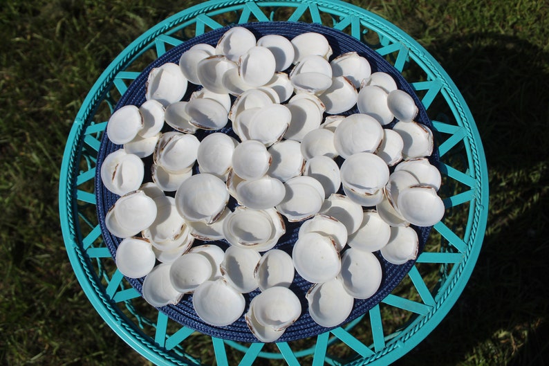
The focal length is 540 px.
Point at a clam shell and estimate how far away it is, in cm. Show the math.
Location: (218, 303)
Opposite edges: (193, 293), (243, 312)
Apparent size = sqrt((243 - 193)^2 + (312 - 293)^2) = 53 px
True size: about 5.8 cm
Distance from the camera = focal length * true size / apparent size = 540 * 5.8 / 53 = 59.1 cm
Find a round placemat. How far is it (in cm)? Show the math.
Location: (292, 229)
Opposite edges: (247, 340), (275, 21)
Apparent size = sqrt((275 - 247)^2 + (340 - 21)^2) = 320 px
True size: about 36.9 cm
Distance from the camera = focal length * true size / apparent size = 540 * 36.9 / 320 = 62.3 cm
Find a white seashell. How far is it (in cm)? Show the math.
Location: (202, 198)
Opposite edges: (176, 207), (226, 189)
Apparent size = sqrt((226 - 176)^2 + (207 - 189)^2) = 53 px
True size: about 5.8 cm
Distance from the camera = focal length * true size / apparent size = 540 * 5.8 / 53 = 59.1 cm
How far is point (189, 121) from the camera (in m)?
0.625
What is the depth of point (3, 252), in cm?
85.7
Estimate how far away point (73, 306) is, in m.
0.842
